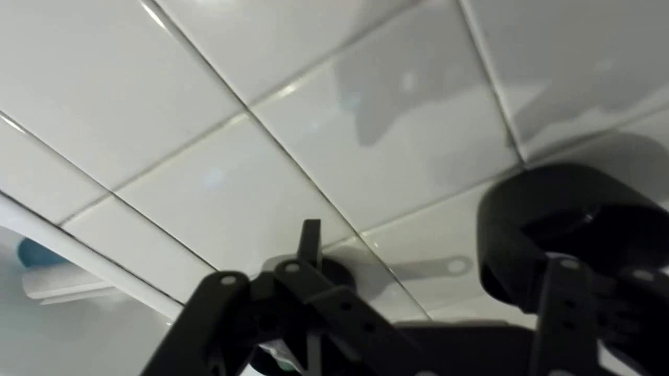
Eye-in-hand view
### From this vantage point, how far off is the spot at <386, 123> in cm? Leave out the unit.
20.5

### What's nearer the camera in this picture, the spot at <482, 216> or the spot at <298, 47>?
spot at <298, 47>

### Estimate how far from the lens the spot at <342, 100> is. [cm] Leave out the unit.
19.7

### In three-dimensional space, how far apart are the spot at <370, 288> and the spot at <497, 124> in cm? Leave out the unit.
16.6

